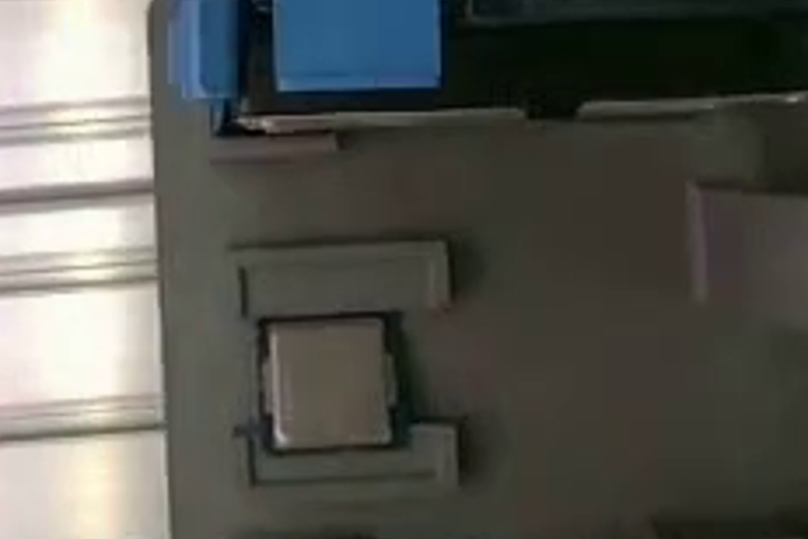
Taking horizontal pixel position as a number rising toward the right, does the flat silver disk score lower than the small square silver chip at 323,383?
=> no
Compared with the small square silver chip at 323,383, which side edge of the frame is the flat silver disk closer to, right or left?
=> right
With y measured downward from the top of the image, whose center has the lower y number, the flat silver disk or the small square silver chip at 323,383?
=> the flat silver disk
